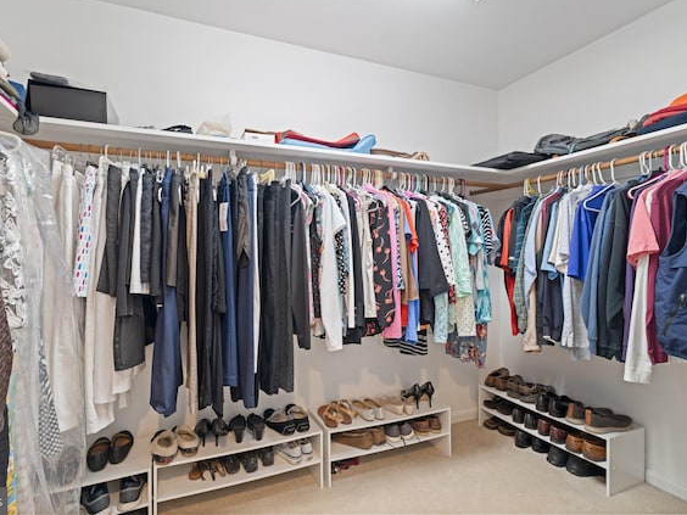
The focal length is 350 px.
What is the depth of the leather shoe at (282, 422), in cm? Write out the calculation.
Opposite edges: (264, 412), (296, 430)
Physical size across the view ~ 19.6 cm
Size in the image = sqrt((296 - 264)**2 + (430 - 412)**2) = 37 px
Distance = focal length * physical size / size in the image = 350 * 19.6 / 37 = 185.4 cm
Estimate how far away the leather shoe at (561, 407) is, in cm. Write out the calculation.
Opposite edges: (549, 402), (571, 402)
Physical size across the view ~ 13.3 cm
Size in the image = 571 - 549 = 22 px
Distance = focal length * physical size / size in the image = 350 * 13.3 / 22 = 211.6 cm
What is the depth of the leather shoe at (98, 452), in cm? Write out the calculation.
Opposite edges: (100, 437), (95, 472)
Physical size across the view ~ 16.1 cm
Size in the image = sqrt((100 - 95)**2 + (472 - 437)**2) = 35 px
Distance = focal length * physical size / size in the image = 350 * 16.1 / 35 = 161.0 cm
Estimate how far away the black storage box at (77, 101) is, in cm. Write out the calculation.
Opposite edges: (25, 100), (116, 114)
Physical size across the view ~ 37.9 cm
Size in the image = sqrt((116 - 25)**2 + (114 - 100)**2) = 92 px
Distance = focal length * physical size / size in the image = 350 * 37.9 / 92 = 144.2 cm
